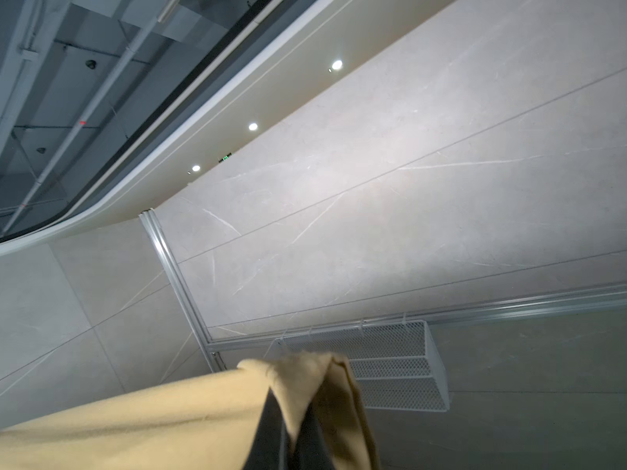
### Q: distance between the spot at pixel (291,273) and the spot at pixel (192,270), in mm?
390 mm.

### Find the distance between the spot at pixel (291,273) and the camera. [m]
0.721 m.

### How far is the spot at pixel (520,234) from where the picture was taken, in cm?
50.5 cm.

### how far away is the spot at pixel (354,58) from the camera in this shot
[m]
0.461 m.

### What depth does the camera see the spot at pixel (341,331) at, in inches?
27.1 in.

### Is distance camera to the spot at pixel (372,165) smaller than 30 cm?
No.

